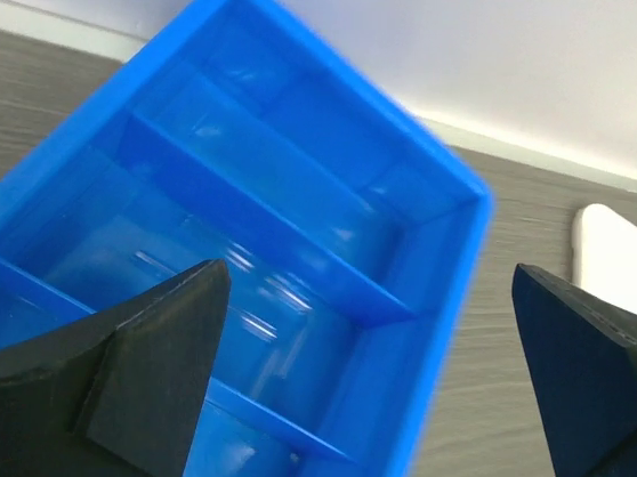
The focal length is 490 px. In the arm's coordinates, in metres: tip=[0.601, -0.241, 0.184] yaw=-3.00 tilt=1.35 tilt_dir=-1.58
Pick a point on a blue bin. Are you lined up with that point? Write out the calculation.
Blue bin: pixel (234, 155)
Spot straight below the gripper: (211, 348)
Gap right in the picture: about -0.004 m
Gap up in the picture: about 0.116 m
Picture right, in the arm's axes = (cos(yaw), sin(yaw)) = (cos(-3.00), sin(-3.00)) = (-0.990, -0.141)
Picture up, in the arm's axes = (-sin(yaw), cos(yaw)) = (0.141, -0.990)
Move = gap right * picture right + gap up * picture up = -0.004 * (-0.990, -0.141) + 0.116 * (0.141, -0.990) = (0.020, -0.114) m
New position = tip + move = (0.601, -0.241) + (0.020, -0.114) = (0.621, -0.355) m
Length of the move = sqrt(0.020^2 + (-0.114)^2) = 0.116 m
Lined up (within 0.02 m)? 0.116 >= 0.02, so no
